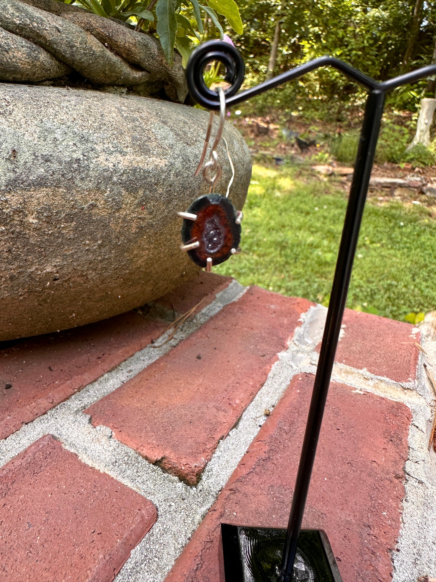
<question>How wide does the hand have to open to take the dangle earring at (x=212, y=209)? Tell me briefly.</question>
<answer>15 millimetres wide.</answer>
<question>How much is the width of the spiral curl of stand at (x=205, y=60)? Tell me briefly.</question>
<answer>Just about 13 millimetres.</answer>
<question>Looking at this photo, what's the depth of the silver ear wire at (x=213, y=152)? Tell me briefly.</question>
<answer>Around 136 millimetres.</answer>
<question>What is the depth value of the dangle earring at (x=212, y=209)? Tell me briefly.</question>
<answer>Roughly 142 millimetres.</answer>
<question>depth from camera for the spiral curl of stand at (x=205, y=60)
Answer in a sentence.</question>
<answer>That's 125 millimetres.</answer>
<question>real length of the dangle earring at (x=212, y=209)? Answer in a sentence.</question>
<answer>It comes to about 42 millimetres.</answer>
